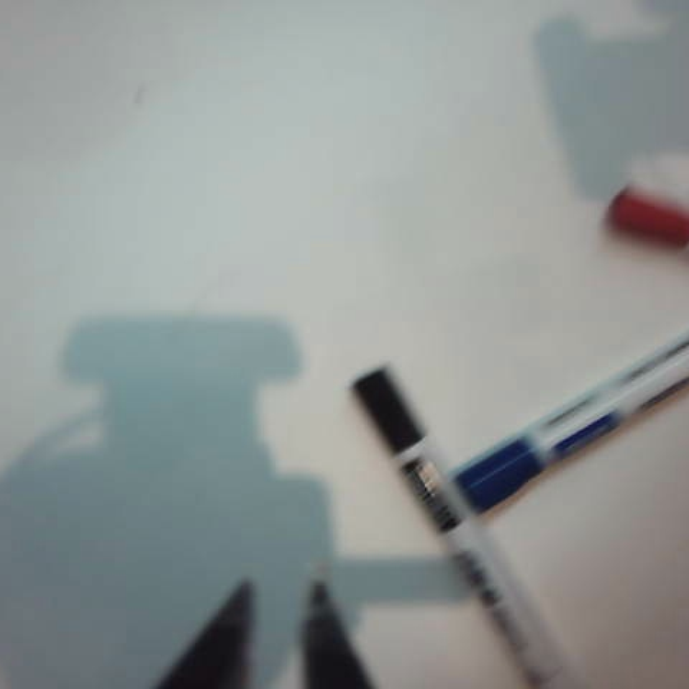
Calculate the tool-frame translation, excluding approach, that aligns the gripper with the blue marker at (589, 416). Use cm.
Right 9.8cm and down 6.0cm
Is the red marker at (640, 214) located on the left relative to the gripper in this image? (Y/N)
N
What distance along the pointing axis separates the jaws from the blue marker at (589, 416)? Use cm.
13.4cm
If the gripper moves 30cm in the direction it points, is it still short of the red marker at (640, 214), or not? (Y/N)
N
